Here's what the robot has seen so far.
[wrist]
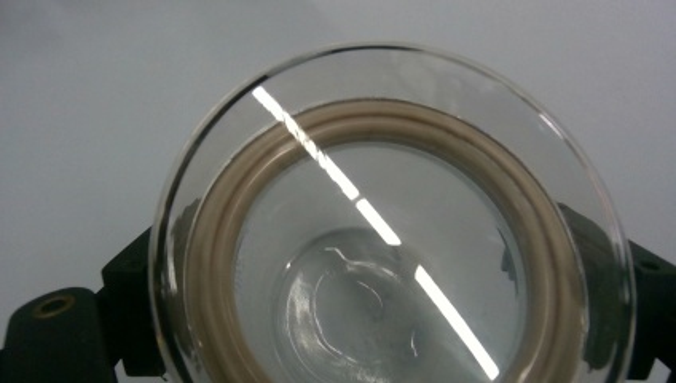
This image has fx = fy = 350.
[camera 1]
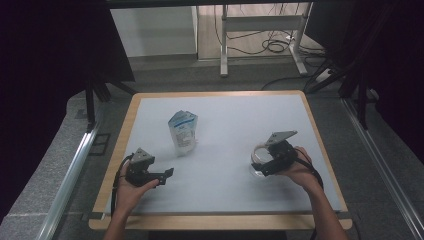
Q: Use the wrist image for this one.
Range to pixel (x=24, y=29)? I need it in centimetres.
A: 23.0 cm.
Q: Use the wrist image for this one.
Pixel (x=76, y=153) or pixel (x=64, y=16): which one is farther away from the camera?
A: Pixel (x=64, y=16).
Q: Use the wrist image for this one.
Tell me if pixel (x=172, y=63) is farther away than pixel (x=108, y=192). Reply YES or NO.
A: YES.
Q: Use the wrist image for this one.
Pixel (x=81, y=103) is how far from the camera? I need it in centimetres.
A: 20.5 cm.
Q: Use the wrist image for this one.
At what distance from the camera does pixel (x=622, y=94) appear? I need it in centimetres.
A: 20.8 cm.
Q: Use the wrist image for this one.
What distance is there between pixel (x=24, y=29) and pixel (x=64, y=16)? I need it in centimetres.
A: 2.5 cm.
